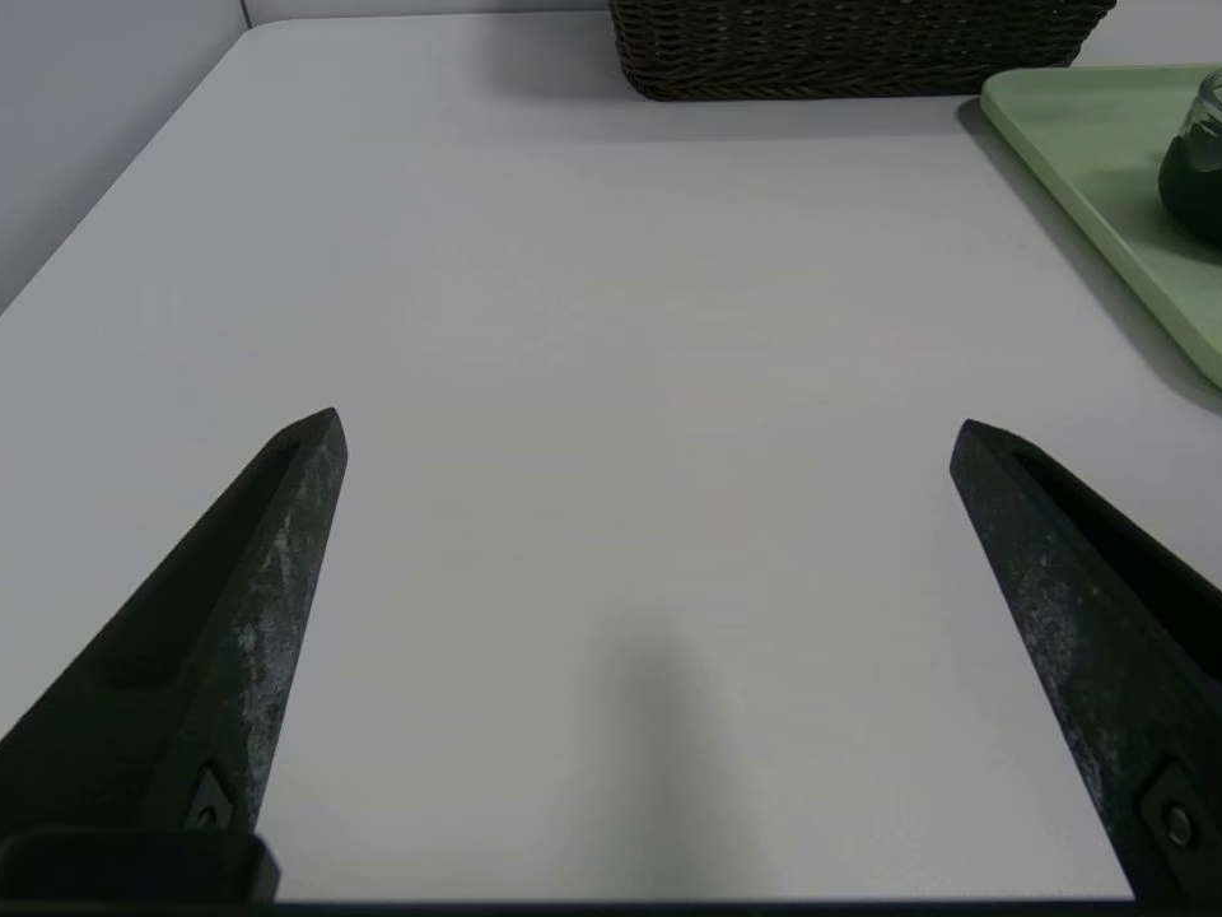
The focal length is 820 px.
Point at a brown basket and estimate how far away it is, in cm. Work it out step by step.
Pixel: (705, 49)
Opposite edges: (619, 50), (1077, 50)
Span in pixels = 1077 − 619 = 458 px
Actual span ≈ 23.6 cm
Distance = focal length × actual span ÷ span in pixels = 820 × 23.6 ÷ 458 = 42.3 cm
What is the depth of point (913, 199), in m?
0.354
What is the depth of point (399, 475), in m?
0.244
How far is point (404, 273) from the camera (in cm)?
32.3
